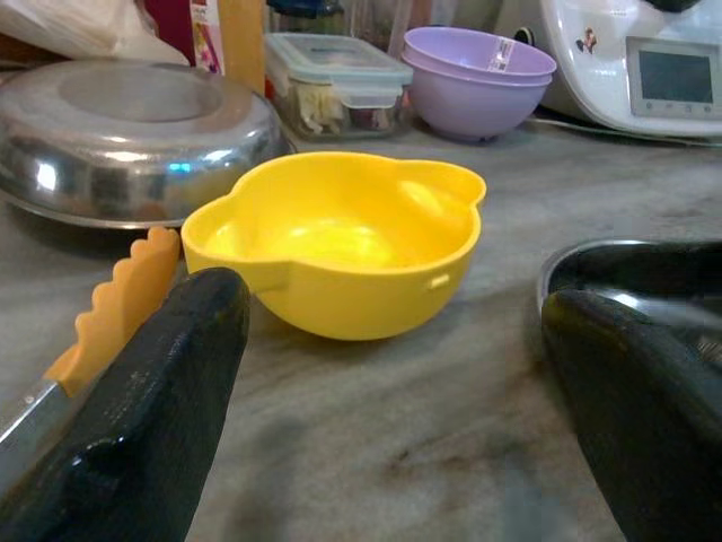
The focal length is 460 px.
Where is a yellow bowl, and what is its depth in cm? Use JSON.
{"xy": [352, 243], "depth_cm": 24.6}
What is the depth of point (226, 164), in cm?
23.6
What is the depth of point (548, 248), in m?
0.27
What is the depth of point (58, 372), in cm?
14.2
